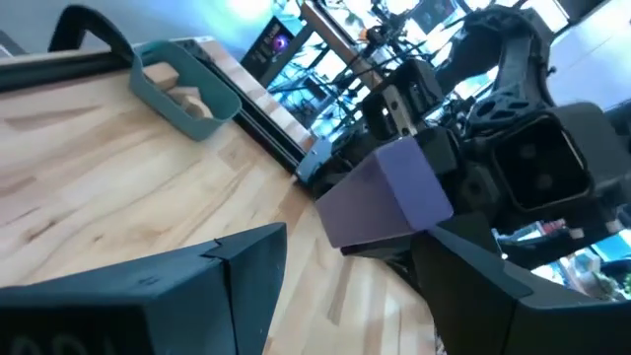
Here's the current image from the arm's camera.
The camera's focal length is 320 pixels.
The photo places the spot at pixel (415, 159) at a depth of 0.089m.
From the viewpoint of this photo, the spot at pixel (317, 25) is 1.731m away.
Measured from the camera, the spot at pixel (415, 252) is 0.100m away.
Of the spot at pixel (439, 160) and the spot at pixel (311, 110), the more remote from the camera is the spot at pixel (311, 110).
The range from the camera to the spot at pixel (136, 130) is 0.429m.
